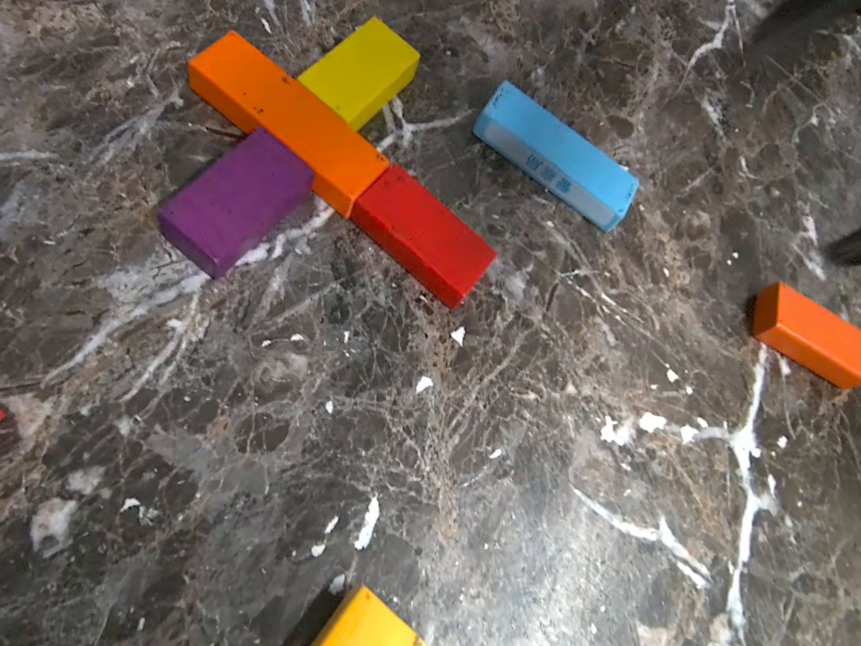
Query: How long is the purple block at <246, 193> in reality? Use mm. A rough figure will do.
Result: Around 61 mm.
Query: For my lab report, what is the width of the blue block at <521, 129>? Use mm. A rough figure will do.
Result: Around 31 mm.
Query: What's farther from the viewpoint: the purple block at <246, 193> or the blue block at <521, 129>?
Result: The blue block.
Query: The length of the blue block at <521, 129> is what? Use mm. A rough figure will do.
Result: Around 86 mm.
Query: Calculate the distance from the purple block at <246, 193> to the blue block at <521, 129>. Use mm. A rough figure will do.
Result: Around 141 mm.
